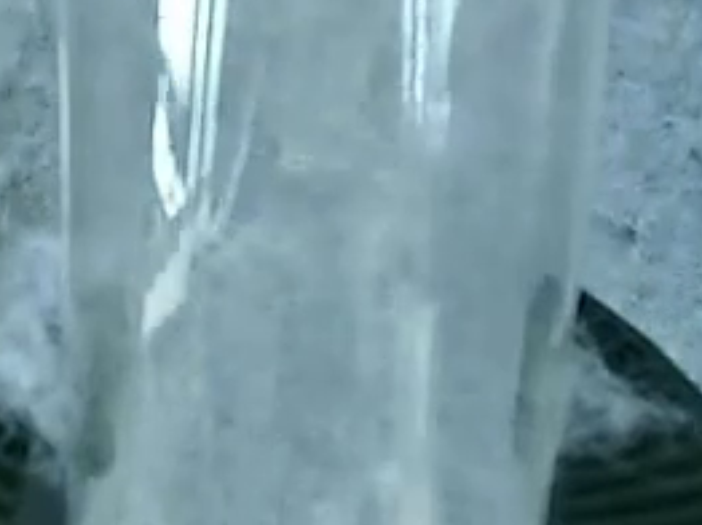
> What's the depth to the spot at (652, 373)?
a: 5 cm b: 11 cm
b
> Now find how far the spot at (657, 204) is from the spot at (697, 54). (Unit: cm) No need to be exact.
2 cm
> what is distance of the spot at (647, 416) to the camera
a: 57 cm b: 11 cm c: 19 cm d: 33 cm
b
> Depth of the spot at (657, 204) minus depth of the spot at (6, 408)?
a: 8 cm b: 11 cm
a
